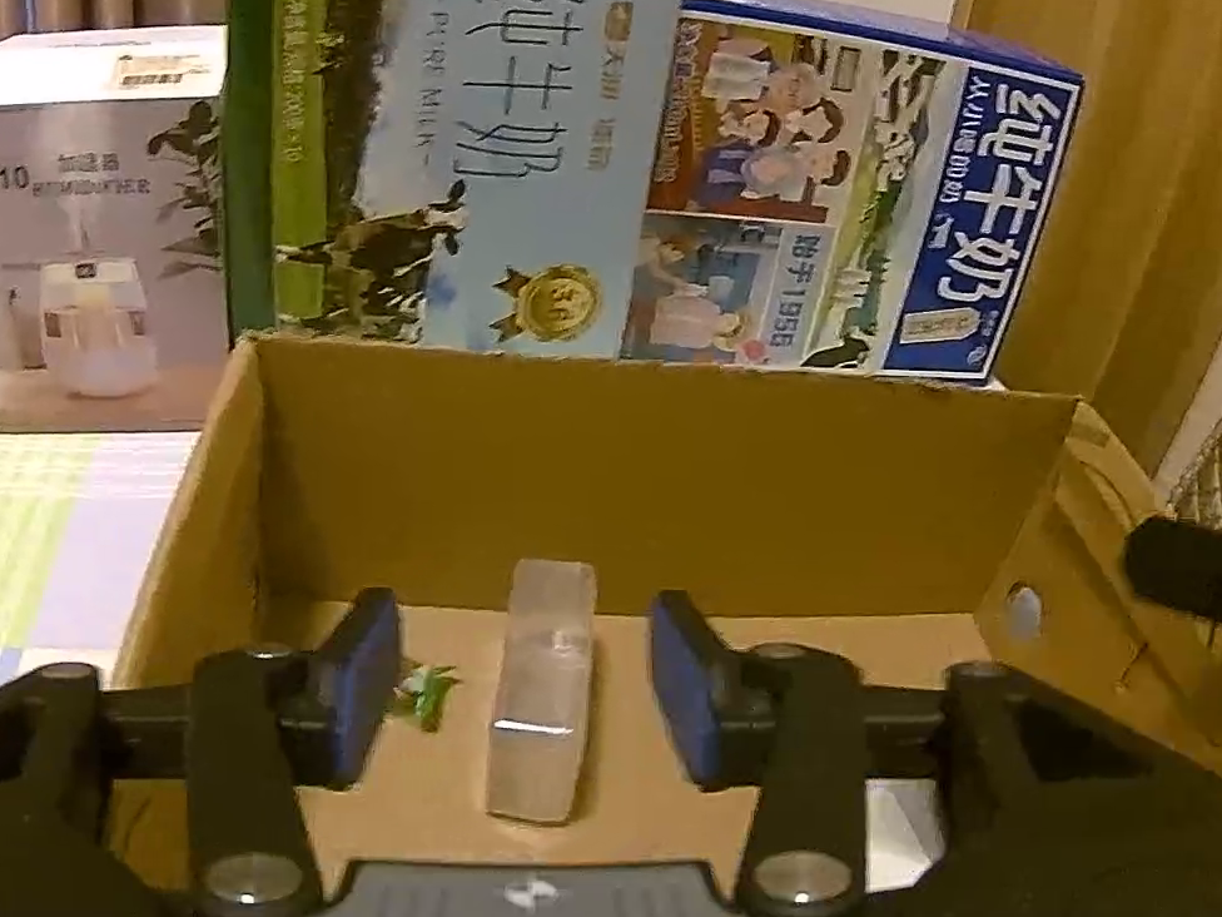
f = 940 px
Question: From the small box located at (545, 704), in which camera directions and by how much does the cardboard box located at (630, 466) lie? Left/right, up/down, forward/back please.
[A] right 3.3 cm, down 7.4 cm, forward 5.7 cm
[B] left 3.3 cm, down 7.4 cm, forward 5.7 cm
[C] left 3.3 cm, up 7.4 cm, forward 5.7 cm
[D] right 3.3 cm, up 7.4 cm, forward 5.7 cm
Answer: D

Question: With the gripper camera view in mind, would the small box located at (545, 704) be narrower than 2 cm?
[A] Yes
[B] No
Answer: B

